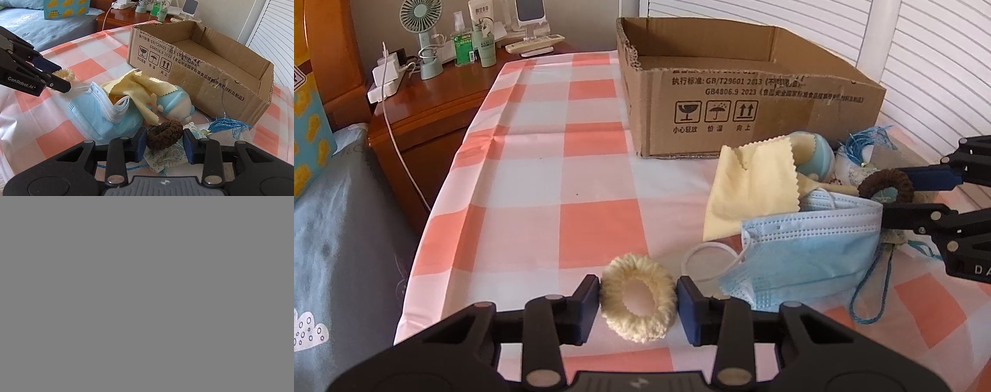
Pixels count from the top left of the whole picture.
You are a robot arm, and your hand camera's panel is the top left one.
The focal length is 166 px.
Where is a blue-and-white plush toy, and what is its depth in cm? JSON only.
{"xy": [177, 105], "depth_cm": 21.2}
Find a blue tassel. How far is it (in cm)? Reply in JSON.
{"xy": [226, 124], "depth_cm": 21.4}
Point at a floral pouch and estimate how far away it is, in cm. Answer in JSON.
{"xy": [164, 159], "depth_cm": 16.1}
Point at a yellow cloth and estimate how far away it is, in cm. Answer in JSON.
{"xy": [139, 83], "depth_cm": 21.8}
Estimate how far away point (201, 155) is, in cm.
8.9
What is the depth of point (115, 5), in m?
0.768
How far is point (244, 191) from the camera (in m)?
0.046
